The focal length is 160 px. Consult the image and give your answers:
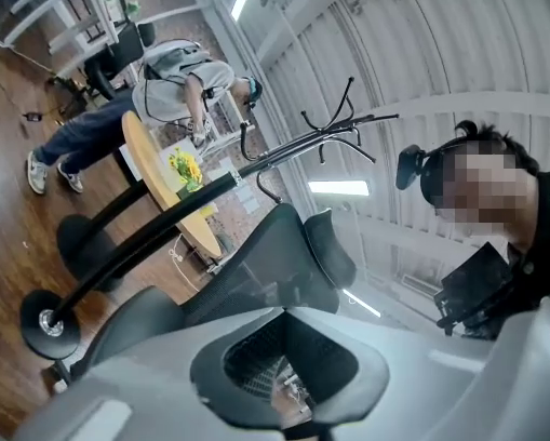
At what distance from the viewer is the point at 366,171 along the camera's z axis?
1942mm

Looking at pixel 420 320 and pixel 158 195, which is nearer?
pixel 158 195

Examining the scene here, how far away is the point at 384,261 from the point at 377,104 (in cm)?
237.4

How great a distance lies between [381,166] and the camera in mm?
1731

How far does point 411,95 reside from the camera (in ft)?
3.310

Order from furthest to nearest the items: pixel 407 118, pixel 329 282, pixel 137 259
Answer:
1. pixel 407 118
2. pixel 137 259
3. pixel 329 282

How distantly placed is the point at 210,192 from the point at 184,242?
221.6 cm

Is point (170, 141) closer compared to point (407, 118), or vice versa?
point (407, 118)

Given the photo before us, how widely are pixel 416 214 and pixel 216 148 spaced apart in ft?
9.166

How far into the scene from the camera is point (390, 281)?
7.774ft

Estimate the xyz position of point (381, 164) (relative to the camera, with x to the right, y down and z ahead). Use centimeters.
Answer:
(129.7, -68.7, 171.7)

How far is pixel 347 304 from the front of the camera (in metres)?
3.532

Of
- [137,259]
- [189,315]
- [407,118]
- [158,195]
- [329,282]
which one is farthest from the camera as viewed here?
[407,118]

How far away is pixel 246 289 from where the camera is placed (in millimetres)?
402

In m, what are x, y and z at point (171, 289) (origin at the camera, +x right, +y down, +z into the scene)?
(-0.990, 0.647, 1.343)

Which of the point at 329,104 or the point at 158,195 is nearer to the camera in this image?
the point at 158,195

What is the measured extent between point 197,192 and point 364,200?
7.889ft

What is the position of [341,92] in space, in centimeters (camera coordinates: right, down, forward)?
(77.0, -151.1, 154.5)

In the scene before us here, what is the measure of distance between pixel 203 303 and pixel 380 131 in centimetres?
213.3

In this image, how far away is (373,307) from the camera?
301.4 centimetres

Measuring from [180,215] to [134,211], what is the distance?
5.084 ft

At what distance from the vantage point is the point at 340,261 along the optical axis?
1.971 ft

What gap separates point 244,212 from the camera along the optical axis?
108.27 inches
